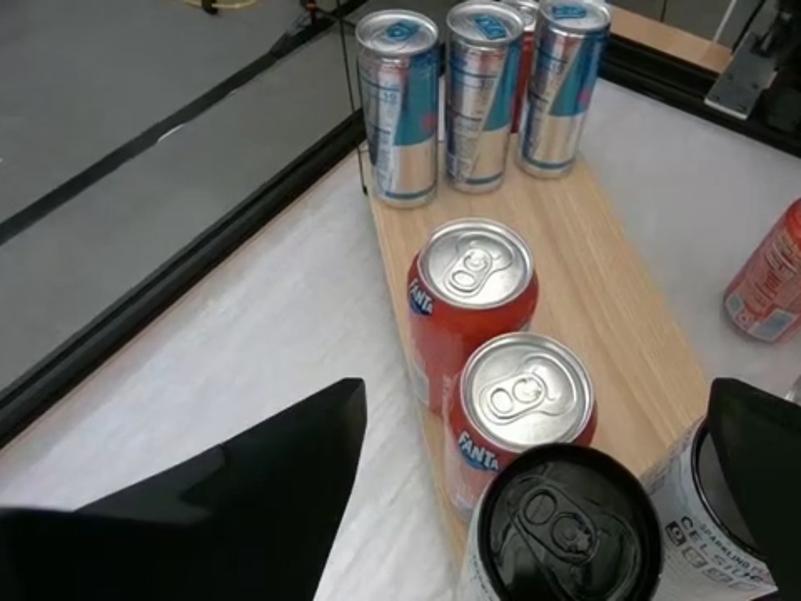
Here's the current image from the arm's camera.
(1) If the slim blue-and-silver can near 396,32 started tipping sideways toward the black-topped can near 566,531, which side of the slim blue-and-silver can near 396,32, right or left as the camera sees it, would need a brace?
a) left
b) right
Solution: b
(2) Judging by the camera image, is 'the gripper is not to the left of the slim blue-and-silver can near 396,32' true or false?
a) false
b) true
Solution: b
